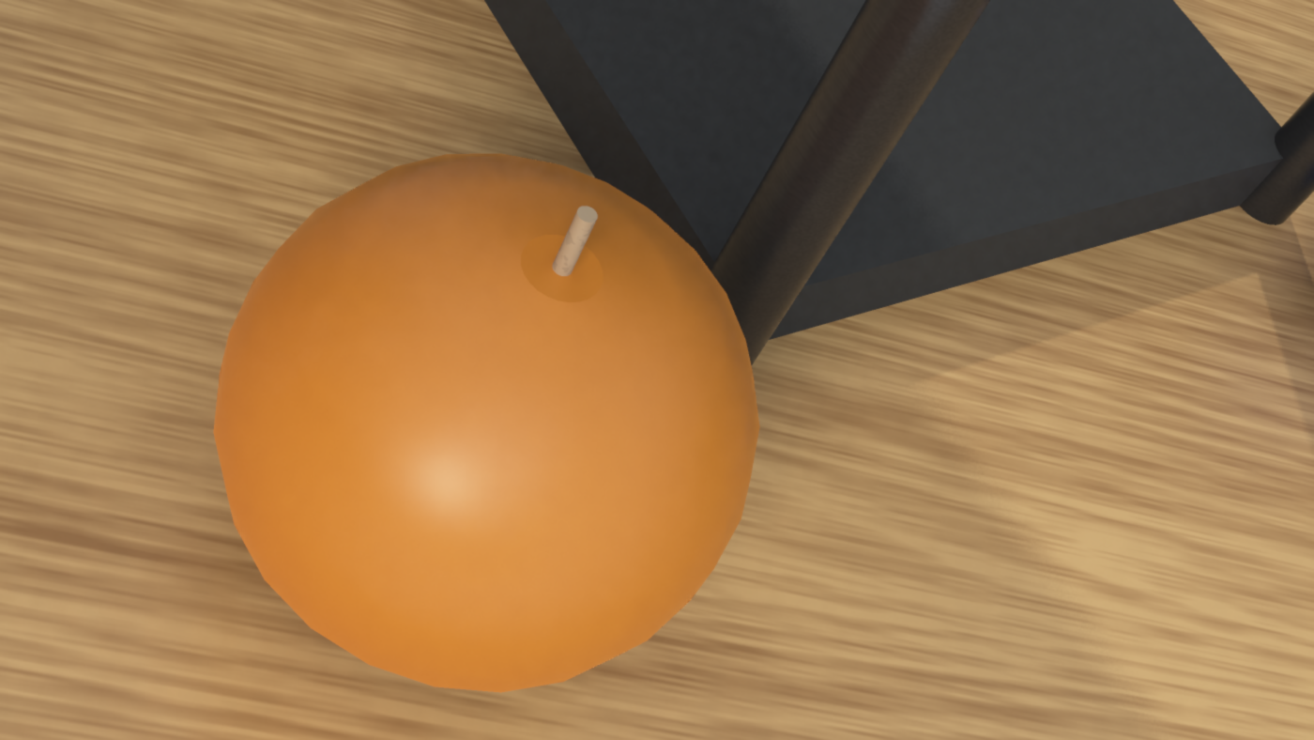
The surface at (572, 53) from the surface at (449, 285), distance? 11.9 centimetres
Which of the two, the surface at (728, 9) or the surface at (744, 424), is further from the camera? The surface at (728, 9)
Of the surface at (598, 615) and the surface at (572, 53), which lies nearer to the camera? The surface at (598, 615)
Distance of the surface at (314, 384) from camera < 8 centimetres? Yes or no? No
